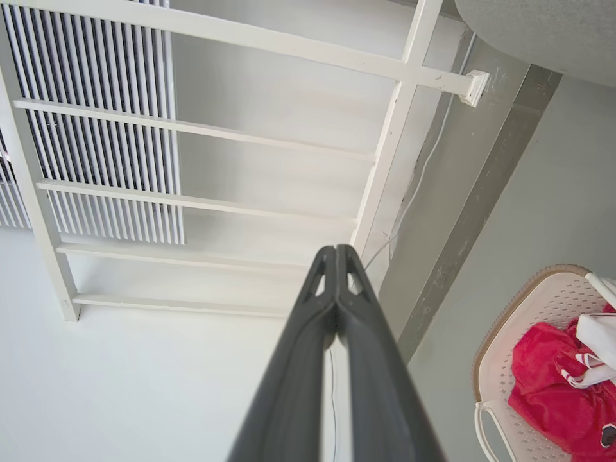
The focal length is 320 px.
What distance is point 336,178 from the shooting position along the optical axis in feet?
3.550

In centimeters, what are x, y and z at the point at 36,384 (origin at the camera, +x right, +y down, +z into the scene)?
(-84.3, 47.6, 98.2)

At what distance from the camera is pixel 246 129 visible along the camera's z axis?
0.983 metres

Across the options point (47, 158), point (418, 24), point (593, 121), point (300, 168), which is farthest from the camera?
point (300, 168)

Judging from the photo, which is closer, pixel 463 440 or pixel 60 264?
pixel 463 440

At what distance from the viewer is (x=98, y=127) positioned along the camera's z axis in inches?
30.13

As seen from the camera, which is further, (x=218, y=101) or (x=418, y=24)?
(x=218, y=101)

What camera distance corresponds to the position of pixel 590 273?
32.6cm

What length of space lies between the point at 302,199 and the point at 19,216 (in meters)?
0.931

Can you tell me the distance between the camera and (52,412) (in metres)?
0.972

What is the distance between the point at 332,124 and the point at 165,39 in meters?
0.496

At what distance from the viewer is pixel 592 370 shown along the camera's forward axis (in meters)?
0.352

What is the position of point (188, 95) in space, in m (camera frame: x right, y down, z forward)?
(-0.344, -0.393, 0.925)

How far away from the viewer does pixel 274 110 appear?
0.957m

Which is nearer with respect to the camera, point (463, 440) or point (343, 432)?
point (463, 440)

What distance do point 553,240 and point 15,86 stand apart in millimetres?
1155

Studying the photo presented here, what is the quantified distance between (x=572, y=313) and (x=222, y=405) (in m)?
1.021

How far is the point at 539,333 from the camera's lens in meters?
0.441

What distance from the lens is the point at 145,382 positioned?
1.025 meters

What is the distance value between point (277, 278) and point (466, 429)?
0.711 meters

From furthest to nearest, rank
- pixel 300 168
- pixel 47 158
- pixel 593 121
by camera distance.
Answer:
pixel 300 168 > pixel 47 158 > pixel 593 121

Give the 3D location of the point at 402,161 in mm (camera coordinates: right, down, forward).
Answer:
(321, -234, 1036)

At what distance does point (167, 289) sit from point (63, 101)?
2.006ft
